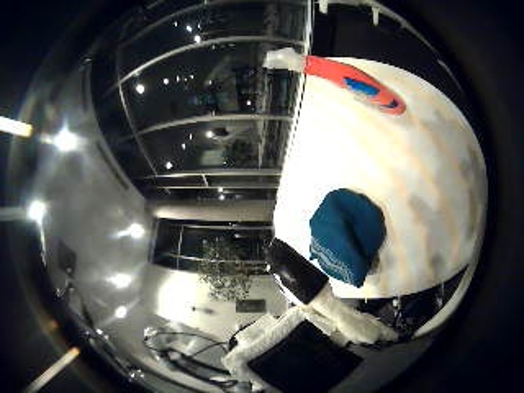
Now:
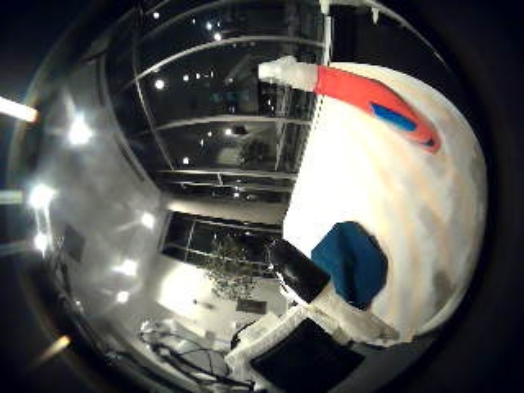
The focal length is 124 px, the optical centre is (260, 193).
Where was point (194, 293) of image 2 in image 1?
[191, 301]
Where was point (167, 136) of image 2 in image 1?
[150, 140]
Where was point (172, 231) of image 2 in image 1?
[161, 239]
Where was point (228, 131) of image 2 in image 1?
[209, 134]
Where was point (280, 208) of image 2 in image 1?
[267, 205]
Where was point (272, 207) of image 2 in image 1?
[259, 204]
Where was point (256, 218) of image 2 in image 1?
[244, 217]
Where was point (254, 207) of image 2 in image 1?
[241, 206]
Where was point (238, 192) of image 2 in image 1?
[223, 194]
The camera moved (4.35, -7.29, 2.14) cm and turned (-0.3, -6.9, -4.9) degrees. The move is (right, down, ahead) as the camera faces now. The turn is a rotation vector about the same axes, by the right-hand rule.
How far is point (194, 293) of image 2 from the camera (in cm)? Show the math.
Match in image 1: (191, 301)
Lens distortion: too large to triangulate
Depth ≈ 247.6 cm
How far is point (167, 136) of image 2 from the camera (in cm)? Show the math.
Match in image 1: (150, 140)
Lens distortion: too large to triangulate
Depth ≈ 332.7 cm
